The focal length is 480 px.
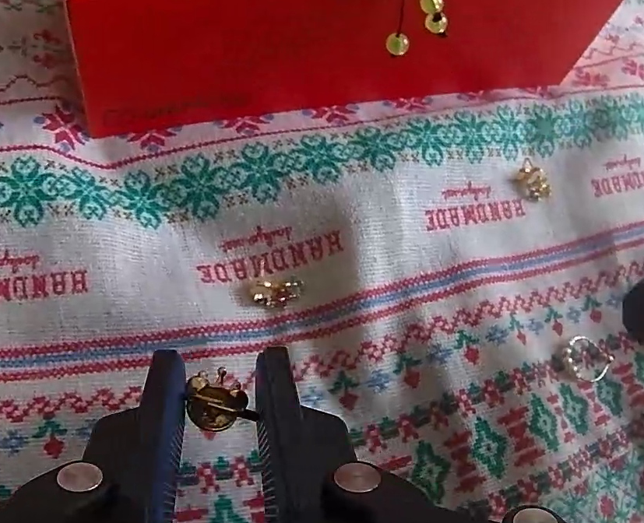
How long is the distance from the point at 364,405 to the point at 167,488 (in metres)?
0.073

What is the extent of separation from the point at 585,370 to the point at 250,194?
117 millimetres

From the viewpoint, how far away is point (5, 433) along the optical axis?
0.118m

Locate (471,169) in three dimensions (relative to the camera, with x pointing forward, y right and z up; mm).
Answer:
(178, 49, 29)

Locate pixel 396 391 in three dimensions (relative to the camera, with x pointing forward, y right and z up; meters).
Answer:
(0.149, 0.020, -0.034)

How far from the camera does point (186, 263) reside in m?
0.150

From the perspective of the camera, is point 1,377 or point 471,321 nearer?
point 1,377

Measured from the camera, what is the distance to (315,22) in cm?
14.0

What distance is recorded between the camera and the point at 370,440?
5.67 inches

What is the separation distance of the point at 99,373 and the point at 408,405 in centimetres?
8.0

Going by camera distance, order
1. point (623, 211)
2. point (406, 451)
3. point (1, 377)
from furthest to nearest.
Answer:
point (623, 211) → point (406, 451) → point (1, 377)

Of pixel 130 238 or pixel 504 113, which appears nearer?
pixel 130 238

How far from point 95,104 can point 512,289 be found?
0.436 feet

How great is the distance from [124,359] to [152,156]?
2.35 inches

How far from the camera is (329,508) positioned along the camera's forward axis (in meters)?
0.080

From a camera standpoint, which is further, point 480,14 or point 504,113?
point 504,113

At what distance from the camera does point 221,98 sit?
158 mm

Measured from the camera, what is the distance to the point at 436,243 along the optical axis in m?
0.167

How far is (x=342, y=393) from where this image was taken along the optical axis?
0.147m

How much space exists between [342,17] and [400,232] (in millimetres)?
62

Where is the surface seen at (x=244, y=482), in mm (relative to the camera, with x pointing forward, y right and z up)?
(131, -17, -54)

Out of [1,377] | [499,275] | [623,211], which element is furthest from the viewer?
[623,211]

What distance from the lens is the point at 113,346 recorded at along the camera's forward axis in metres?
0.134
